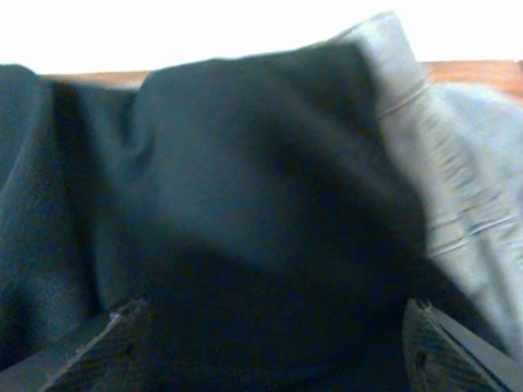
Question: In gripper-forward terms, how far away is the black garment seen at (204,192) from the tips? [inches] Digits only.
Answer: 1.2

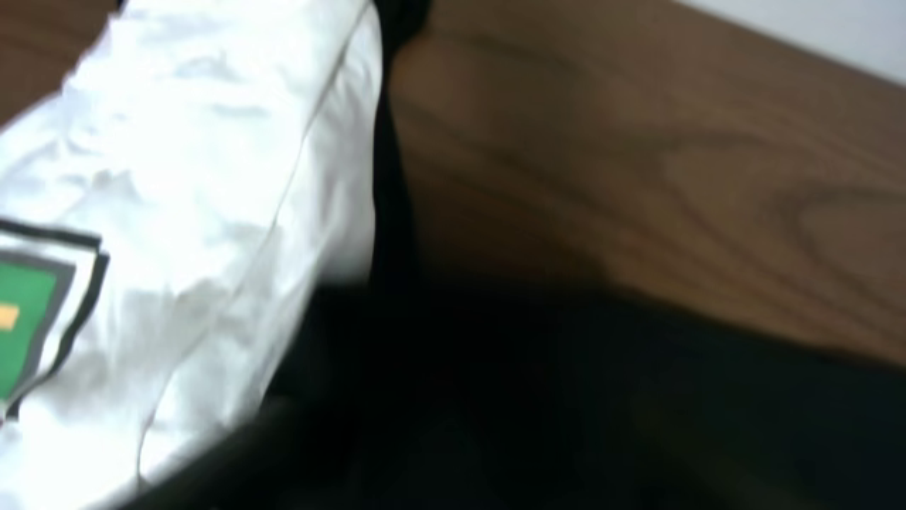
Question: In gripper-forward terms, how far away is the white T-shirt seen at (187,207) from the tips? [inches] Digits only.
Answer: 4.4

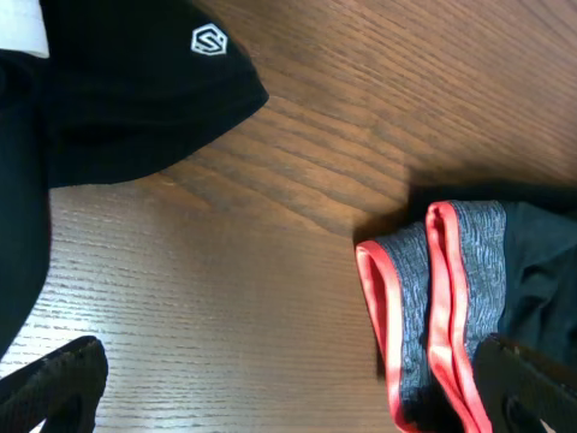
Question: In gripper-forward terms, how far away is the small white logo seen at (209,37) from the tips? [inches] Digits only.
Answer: 5.5

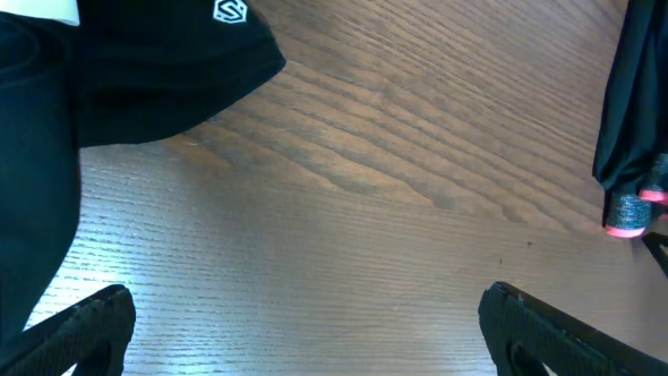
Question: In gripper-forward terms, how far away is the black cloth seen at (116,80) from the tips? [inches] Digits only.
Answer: 3.9

